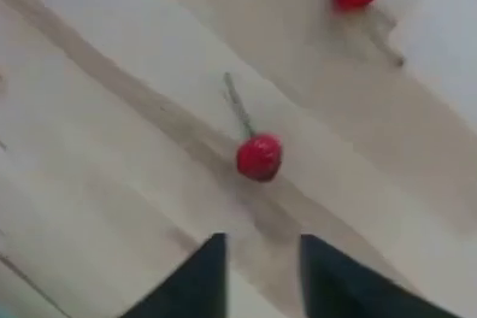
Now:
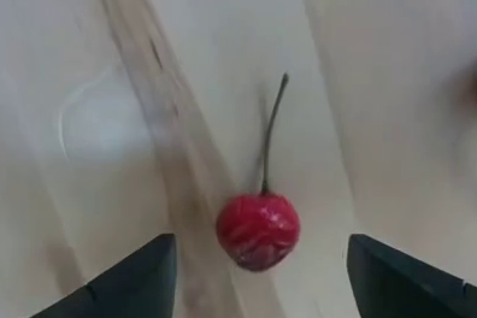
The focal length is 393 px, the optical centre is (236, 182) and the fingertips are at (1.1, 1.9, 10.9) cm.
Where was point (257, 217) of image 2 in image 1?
[255, 152]
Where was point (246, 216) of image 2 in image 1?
[249, 154]
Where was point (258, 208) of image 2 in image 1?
[252, 146]
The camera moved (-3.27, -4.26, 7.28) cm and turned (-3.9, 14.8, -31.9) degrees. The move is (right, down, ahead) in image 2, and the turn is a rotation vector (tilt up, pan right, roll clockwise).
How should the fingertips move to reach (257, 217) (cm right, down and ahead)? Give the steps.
Same point in image 1: (255, 152)
Lens distortion: small
Without the rotation = (255, 152) rotated by (3.9, -14.8, 31.9) degrees = (178, 112)
Disparity in y = 112 - 217 = -105 px
Pixels from centre = 112 - 182 = -70 px
Depth = (focal length * move down - pixels from centre * move ahead) / disparity = (393 * (-4.26) - (-70) * 7.28) / (-105) = (-1674.18 - (-509.6)) / (-105) = -1164.58 / (-105) = 11.1 cm
Right of the camera = (x - centre x) * depth / focal length = (257 - 236) * 11.1 / 393 = 0.6 cm
Down from the camera = (y - centre y) * depth / focal length = (217 - 182) * 11.1 / 393 = 1.0 cm
Offset = (right, down, depth) - fingertips = (0.6, 1.0, 11.1) - (1.1, 1.9, 10.9) = (-0.5, -0.9, 0.2) cm
Between the fingers? yes
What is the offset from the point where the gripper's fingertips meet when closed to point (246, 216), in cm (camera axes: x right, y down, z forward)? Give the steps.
Same point in image 1: (249, 154)
Lens distortion: small
Without the rotation = (249, 154) rotated by (3.9, -14.8, 31.9) degrees = (172, 111)
Disparity in y = 111 - 216 = -105 px
Pixels from centre = 111 - 182 = -71 px
Depth = (focal length * move down - pixels from centre * move ahead) / disparity = (393 * (-4.26) - (-71) * 7.28) / (-105) = (-1674.18 - (-516.88)) / (-105) = -1157.3 / (-105) = 11.0 cm
Right of the camera = (x - centre x) * depth / focal length = (246 - 236) * 11.0 / 393 = 0.3 cm
Down from the camera = (y - centre y) * depth / focal length = (216 - 182) * 11.0 / 393 = 1.0 cm
Offset = (right, down, depth) - fingertips = (0.3, 1.0, 11.0) - (1.1, 1.9, 10.9) = (-0.8, -0.9, 0.1) cm
Between the fingers? yes
